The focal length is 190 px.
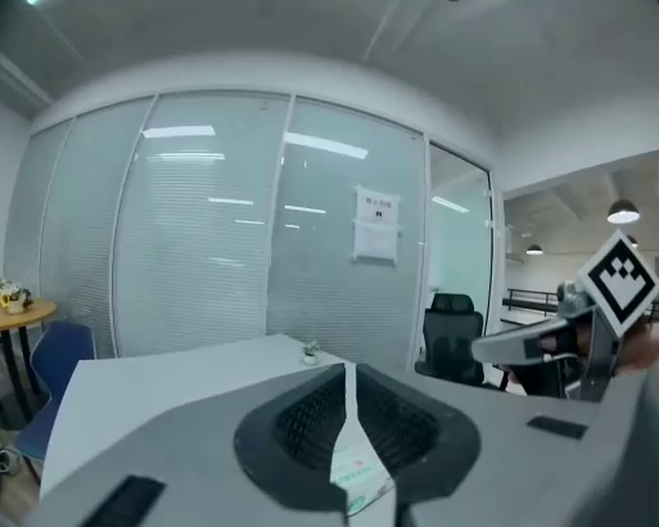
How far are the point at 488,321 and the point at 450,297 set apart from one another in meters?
0.799

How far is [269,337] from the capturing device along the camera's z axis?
1107 millimetres

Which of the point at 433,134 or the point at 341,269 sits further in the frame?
the point at 433,134

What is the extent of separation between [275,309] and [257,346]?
30.2 centimetres

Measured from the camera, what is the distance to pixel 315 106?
128.6 cm

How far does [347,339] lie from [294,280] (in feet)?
1.800

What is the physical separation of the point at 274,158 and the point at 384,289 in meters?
1.208

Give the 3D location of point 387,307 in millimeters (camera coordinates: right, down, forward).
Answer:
(424, 330, 1366)

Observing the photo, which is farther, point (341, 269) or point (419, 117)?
point (419, 117)

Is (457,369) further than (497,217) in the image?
No

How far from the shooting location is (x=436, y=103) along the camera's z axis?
4.984 feet

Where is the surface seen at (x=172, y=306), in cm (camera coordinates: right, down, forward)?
(-102.2, 27.2, 107.8)

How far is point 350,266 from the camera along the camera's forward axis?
1313 millimetres

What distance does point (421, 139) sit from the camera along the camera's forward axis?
1.468m

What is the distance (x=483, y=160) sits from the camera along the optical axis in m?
1.638

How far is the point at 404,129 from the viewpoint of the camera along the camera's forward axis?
56.54 inches

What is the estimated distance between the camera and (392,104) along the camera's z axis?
1419 mm

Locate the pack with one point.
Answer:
(359, 474)
